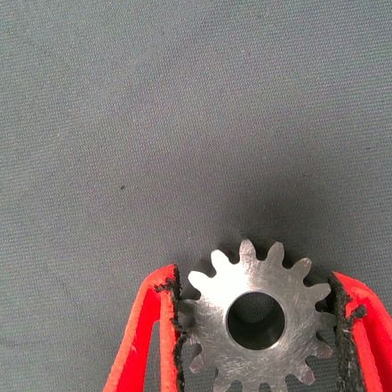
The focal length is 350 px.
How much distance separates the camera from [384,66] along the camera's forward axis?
0.112m

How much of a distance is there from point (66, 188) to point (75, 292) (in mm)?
36

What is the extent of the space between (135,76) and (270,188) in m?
0.061

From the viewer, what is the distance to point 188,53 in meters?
0.120

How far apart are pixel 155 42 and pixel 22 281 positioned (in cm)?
9.4

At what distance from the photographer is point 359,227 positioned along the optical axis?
0.110 m

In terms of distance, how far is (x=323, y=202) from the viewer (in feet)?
0.367

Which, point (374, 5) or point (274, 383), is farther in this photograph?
point (374, 5)

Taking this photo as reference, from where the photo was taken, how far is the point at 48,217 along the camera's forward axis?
0.122 meters

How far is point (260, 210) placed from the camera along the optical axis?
114 millimetres

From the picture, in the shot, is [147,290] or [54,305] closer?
[147,290]

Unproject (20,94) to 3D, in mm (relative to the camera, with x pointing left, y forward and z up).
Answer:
(62, 126, 36)

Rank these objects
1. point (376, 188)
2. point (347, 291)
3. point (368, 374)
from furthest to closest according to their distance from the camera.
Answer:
point (376, 188), point (347, 291), point (368, 374)

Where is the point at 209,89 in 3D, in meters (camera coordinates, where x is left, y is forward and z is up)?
(-0.005, 0.118, 0.037)

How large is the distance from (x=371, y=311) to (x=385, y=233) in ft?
0.138

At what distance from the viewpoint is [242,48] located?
0.118 m

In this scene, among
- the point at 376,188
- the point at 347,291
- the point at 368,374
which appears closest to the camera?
the point at 368,374

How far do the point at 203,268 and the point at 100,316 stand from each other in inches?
1.52

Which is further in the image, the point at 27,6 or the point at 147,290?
the point at 27,6

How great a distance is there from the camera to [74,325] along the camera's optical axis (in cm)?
11.9

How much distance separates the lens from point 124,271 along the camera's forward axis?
0.386ft

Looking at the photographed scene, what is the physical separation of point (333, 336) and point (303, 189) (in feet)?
0.150

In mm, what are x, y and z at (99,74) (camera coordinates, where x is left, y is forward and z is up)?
(34, 123, 43)
